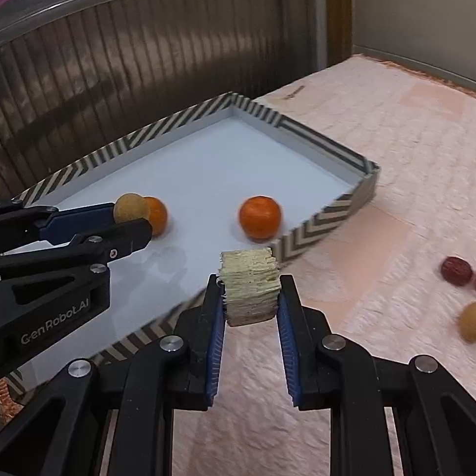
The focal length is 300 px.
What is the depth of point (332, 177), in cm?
28.4
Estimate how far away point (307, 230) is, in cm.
20.7
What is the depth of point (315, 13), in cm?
60.9
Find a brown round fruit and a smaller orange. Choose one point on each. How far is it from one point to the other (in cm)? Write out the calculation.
Brown round fruit: pixel (457, 270), depth: about 18.1 cm
Smaller orange: pixel (159, 217), depth: about 23.8 cm
Difference in the image plane: about 23.0 cm
Depth difference = 23.8 - 18.1 = 5.7 cm
Total distance = sqrt(difference in the image plane^2 + depth difference^2) = sqrt(23.0^2 + 5.7^2) = 23.7 cm
